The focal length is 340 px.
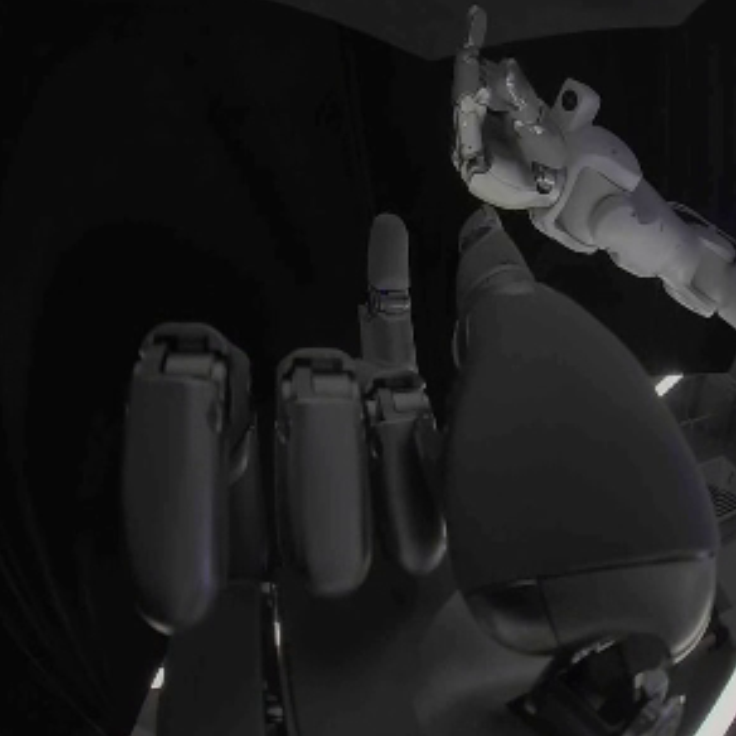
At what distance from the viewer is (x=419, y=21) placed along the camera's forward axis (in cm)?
46.9

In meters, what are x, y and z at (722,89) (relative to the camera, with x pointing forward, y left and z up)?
(0.615, -1.314, 0.858)

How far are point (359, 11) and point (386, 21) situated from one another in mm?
76

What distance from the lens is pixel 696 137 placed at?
748mm

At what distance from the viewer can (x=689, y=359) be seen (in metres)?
1.02

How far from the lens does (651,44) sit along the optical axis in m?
0.69

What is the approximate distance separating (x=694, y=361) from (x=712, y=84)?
0.97 m

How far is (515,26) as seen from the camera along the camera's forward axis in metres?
0.50

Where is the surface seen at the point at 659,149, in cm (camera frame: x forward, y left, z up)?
(84.2, -107.9, 66.3)

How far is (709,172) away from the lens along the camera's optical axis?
0.77 m

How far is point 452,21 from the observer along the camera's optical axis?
0.48 metres

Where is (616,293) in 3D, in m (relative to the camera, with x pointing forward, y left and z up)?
(1.032, -0.933, 0.215)

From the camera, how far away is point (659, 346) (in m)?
1.05

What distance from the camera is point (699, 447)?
190.8cm
